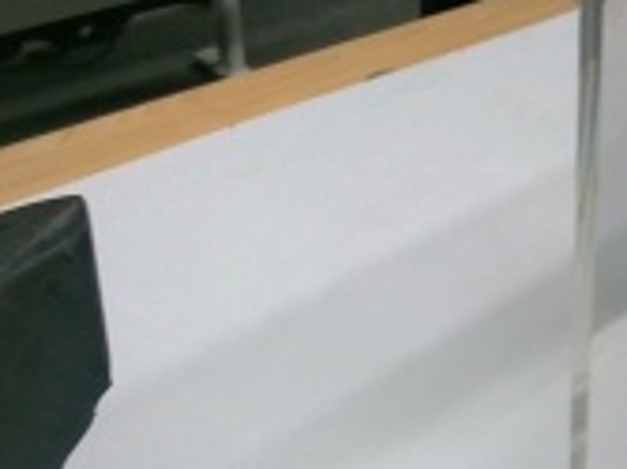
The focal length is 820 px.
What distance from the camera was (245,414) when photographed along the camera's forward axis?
325 millimetres

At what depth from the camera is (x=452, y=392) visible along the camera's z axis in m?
0.33

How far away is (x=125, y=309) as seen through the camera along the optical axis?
15.03 inches

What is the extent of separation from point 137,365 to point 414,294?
0.13 meters

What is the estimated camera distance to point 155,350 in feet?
1.18

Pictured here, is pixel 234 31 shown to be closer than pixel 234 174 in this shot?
No

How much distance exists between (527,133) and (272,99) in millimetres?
191

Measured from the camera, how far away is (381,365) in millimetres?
343

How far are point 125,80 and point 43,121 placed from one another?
0.26 m

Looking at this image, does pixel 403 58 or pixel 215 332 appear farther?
pixel 403 58

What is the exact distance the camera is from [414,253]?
1.341 ft

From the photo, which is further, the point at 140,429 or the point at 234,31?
the point at 234,31

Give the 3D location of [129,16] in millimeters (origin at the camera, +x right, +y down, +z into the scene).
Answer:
(-516, -618, 2419)

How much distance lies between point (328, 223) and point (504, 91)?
200 millimetres

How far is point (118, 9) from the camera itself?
2.39 m

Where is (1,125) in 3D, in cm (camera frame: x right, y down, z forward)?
(-71.3, -24.9, 198.1)

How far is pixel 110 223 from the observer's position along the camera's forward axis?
0.44 metres

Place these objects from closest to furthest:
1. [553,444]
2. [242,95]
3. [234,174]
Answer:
[553,444] < [234,174] < [242,95]

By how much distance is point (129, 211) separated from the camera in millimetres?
448

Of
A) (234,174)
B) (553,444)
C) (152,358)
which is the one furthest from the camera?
(234,174)

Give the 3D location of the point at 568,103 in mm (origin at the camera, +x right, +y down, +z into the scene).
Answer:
(174, -89, 543)

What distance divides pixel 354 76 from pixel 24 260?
561 mm

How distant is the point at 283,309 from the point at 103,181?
0.16 meters
